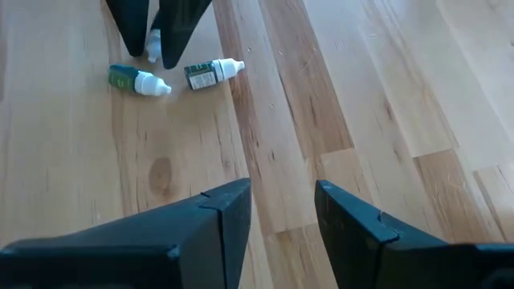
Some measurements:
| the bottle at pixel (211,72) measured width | 18 mm |
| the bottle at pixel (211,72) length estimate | 50 mm |
